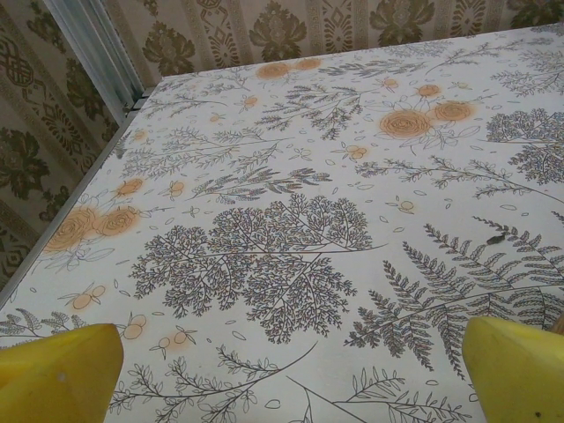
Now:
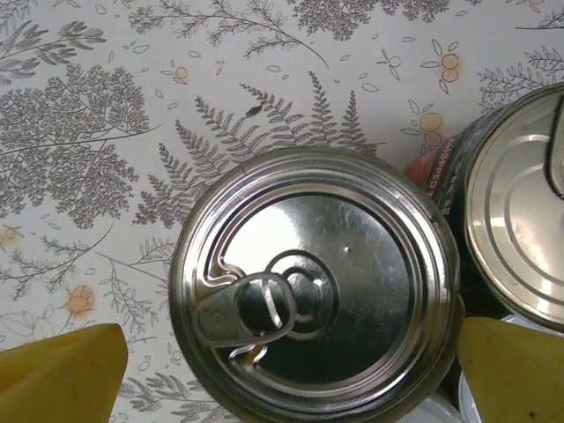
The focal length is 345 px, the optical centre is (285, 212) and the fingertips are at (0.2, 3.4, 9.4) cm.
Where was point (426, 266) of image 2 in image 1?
out of view
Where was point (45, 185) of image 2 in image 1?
[241, 289]
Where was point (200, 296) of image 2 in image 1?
out of view
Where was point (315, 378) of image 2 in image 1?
out of view
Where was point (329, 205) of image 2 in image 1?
out of view
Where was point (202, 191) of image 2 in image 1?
[442, 315]
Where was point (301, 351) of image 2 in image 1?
out of view
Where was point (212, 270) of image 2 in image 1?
out of view
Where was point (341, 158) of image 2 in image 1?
out of view
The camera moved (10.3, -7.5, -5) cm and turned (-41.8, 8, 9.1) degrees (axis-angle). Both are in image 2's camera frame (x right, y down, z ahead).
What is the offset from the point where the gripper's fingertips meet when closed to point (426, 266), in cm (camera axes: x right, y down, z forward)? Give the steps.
In image 1: out of view, so can't triangulate
Estimated depth ~ 9.8 cm
Right of the camera = (x - centre x) * depth / focal length = (426 - 285) * 9.8 / 345 = 4.0 cm
Down from the camera = (y - centre y) * depth / focal length = (266 - 212) * 9.8 / 345 = 1.5 cm
Offset = (right, down, depth) - fingertips = (4.0, 1.5, 9.8) - (0.2, 3.4, 9.4) = (3.8, -1.9, 0.4) cm
If I closed now, would that point be between the fingertips? maybe
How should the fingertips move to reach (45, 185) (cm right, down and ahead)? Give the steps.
In image 1: (241, 289)
Lens distortion: small
Corrected for the turn = (241, 289) rotated by (41.8, -8, -9.1) degrees = (173, 30)
Disparity in y = 30 - 185 = -155 px
Pixels from centre = 30 - 212 = -182 px
Depth = (focal length * move down - pixels from centre * move ahead) / disparity = (345 * (-7.5) - (-182) * (-5)) / (-155) = (-2587.5 - 910) / (-155) = -3497.5 / (-155) = 22.6 cm
Right of the camera ~ -15.9 cm
Down from the camera ~ -1.8 cm
Offset = (right, down, depth) - fingertips = (-15.9, -1.8, 22.6) - (0.2, 3.4, 9.4) = (-16.1, -5.2, 13.2) cm
If I closed now, would that point be between the fingertips? no
